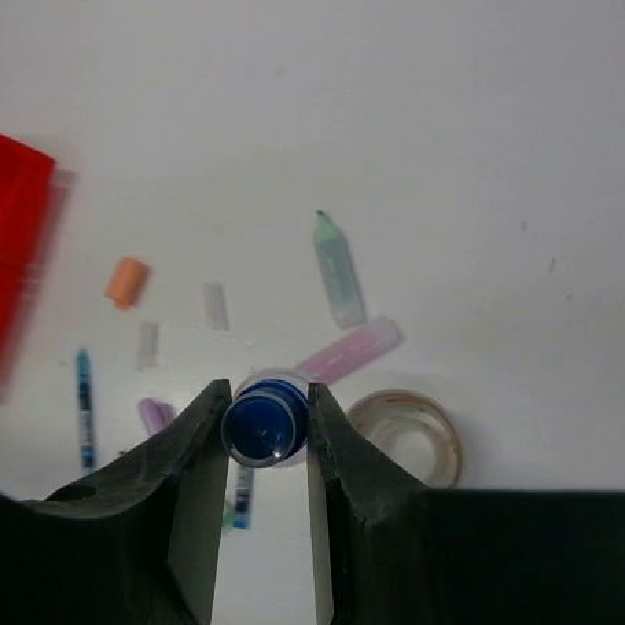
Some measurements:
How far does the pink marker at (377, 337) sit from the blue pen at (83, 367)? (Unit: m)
0.261 metres

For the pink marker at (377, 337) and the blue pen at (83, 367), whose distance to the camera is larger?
The blue pen

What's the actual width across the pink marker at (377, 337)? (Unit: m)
0.026 metres

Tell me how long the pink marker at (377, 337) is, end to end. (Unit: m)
0.076 metres

